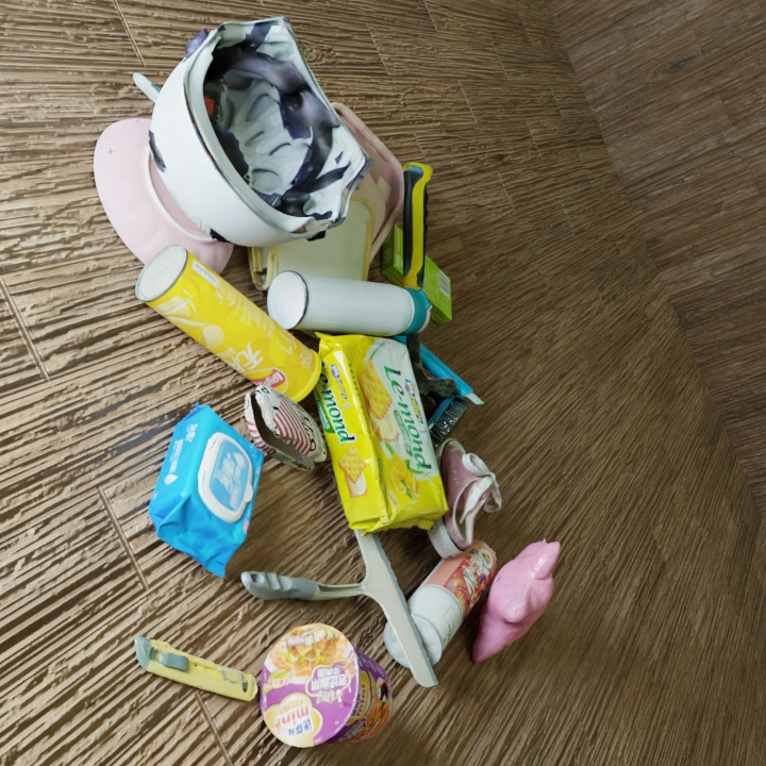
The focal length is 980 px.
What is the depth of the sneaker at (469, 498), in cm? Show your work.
Edges: (456, 440), (440, 557)
Actual size across the view ≈ 15.7 cm
Size in the image = √((456 - 440)² + (557 - 440)²) = 118 px
Depth = focal length × actual size / size in the image = 980 × 15.7 / 118 = 130.4 cm
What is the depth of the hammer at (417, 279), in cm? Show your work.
Edges: (411, 162), (433, 398)
Actual size across the view ≈ 32.3 cm
Size in the image = √((433 - 411)² + (398 - 162)²) = 237 px
Depth = focal length × actual size / size in the image = 980 × 32.3 / 237 = 133.6 cm
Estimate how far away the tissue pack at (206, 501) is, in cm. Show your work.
Edges: (229, 425), (186, 554)
Actual size across the view ≈ 13.0 cm
Size in the image = √((229 - 186)² + (554 - 425)²) = 136 px
Depth = focal length × actual size / size in the image = 980 × 13.0 / 136 = 93.7 cm
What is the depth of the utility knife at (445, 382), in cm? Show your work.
Edges: (408, 335), (478, 405)
Actual size across the view ≈ 13.9 cm
Size in the image = √((478 - 408)² + (405 - 335)²) = 99 px
Depth = focal length × actual size / size in the image = 980 × 13.9 / 99 = 137.6 cm
